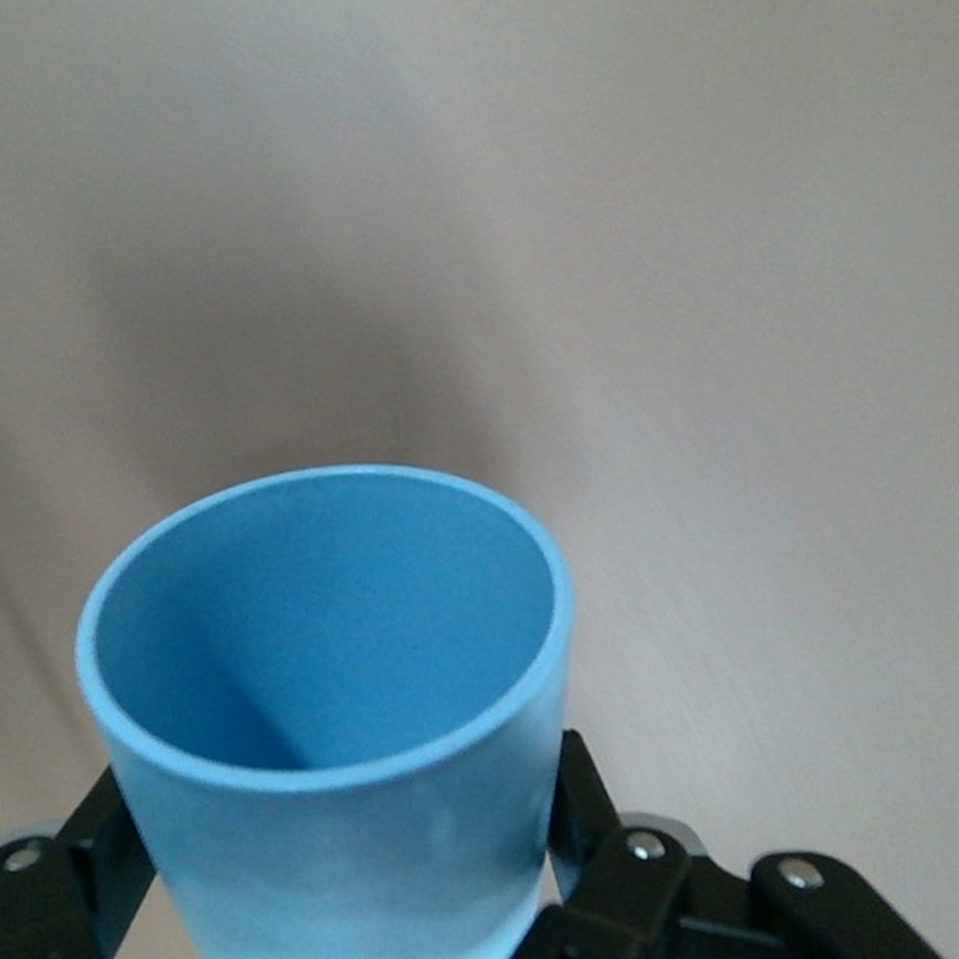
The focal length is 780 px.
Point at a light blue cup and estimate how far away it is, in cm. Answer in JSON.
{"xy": [320, 660], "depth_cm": 16.9}
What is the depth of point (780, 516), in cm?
24.6
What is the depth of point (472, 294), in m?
0.250
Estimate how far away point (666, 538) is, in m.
0.249
